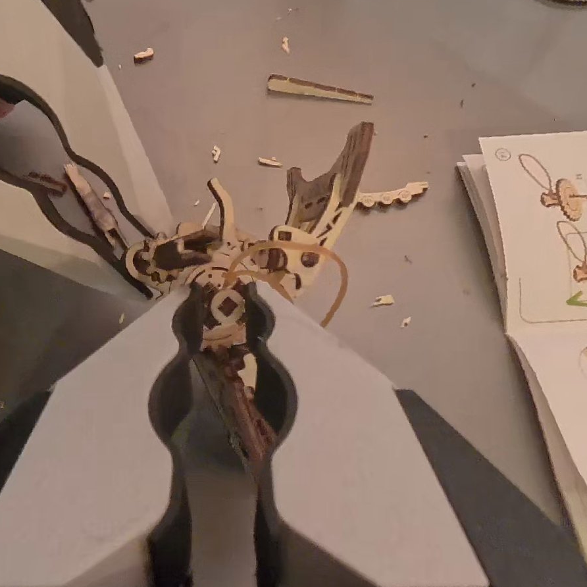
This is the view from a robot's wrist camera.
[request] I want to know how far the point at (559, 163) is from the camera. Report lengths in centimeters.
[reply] Maybe 24.8cm.
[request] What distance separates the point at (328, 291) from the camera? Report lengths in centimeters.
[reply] Estimated at 22.8cm.
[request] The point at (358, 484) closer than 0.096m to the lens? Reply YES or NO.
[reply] YES.
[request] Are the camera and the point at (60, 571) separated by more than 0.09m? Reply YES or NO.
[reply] NO.
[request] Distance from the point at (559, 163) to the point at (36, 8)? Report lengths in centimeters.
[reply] I get 21.0cm.
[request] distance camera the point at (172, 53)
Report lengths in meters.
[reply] Close to 0.286m.
